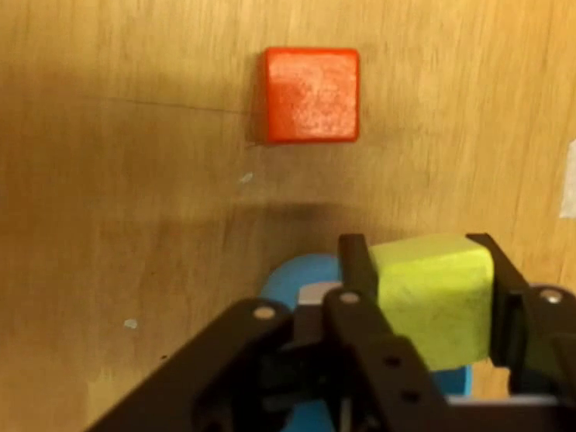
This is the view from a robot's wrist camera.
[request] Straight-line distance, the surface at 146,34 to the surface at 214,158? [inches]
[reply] 2.2in
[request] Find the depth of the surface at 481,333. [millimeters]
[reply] 148mm
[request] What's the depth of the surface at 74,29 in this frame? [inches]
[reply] 9.2in
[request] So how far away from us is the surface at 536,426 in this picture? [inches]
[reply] 3.4in
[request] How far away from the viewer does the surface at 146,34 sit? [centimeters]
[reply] 23.8cm
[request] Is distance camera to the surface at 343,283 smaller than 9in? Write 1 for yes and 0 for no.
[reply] 1
